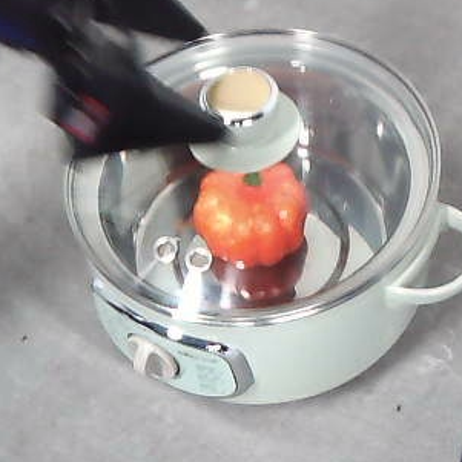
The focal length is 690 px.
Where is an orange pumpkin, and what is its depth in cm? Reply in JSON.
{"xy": [252, 215], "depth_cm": 47.0}
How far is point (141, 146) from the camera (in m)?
0.393
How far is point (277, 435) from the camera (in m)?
0.500
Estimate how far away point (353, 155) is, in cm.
52.1
